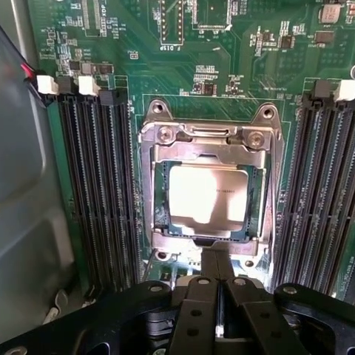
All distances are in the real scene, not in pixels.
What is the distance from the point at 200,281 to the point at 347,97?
0.10 meters

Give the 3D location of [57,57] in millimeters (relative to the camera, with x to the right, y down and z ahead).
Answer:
(-62, -62, 153)

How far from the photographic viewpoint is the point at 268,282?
186mm

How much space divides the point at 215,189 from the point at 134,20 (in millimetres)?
93

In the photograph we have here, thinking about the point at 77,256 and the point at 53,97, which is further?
the point at 77,256

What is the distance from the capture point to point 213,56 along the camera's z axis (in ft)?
0.46

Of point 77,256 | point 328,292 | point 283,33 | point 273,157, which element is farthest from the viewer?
point 77,256

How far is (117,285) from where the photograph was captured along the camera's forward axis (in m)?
0.21

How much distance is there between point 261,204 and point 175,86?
0.08 metres

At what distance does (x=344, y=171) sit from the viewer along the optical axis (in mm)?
147

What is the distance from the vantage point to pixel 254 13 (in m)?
0.13

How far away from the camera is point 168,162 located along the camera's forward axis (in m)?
0.16

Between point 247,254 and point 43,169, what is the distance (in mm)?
131

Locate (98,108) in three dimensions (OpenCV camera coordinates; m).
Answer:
(-0.041, -0.036, 0.156)

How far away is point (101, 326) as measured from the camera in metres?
0.08

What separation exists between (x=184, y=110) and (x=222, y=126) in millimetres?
22

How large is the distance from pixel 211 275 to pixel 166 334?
31 millimetres

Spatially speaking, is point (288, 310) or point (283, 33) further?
point (283, 33)

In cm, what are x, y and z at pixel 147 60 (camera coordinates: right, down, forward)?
(-1.5, -5.8, 14.6)

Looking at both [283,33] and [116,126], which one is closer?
[283,33]

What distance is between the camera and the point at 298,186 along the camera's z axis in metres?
0.15

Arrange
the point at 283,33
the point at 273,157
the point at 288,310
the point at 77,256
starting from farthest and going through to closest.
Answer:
1. the point at 77,256
2. the point at 273,157
3. the point at 283,33
4. the point at 288,310

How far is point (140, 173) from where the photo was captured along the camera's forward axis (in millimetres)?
171
